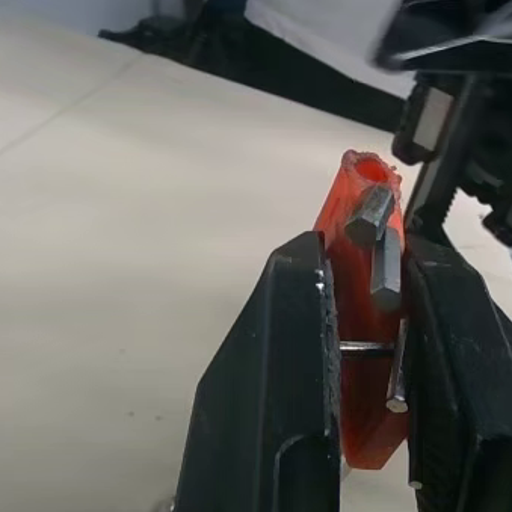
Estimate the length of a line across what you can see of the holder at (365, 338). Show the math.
True size: about 5.0 cm
Opposite edges: (354, 151), (373, 468)
Apparent size = sqrt((373 - 354)^2 + (468 - 151)^2) = 318 px
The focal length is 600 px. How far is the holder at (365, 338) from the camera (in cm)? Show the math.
Distance from the camera = focal length * true size / apparent size = 600 * 5.0 / 318 = 9.4 cm
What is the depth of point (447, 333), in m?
0.069
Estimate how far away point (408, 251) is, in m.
0.086
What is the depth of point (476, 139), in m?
0.169
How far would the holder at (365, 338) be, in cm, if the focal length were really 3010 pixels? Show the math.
Distance from the camera = focal length * true size / apparent size = 3010 * 5.0 / 318 = 47.3 cm
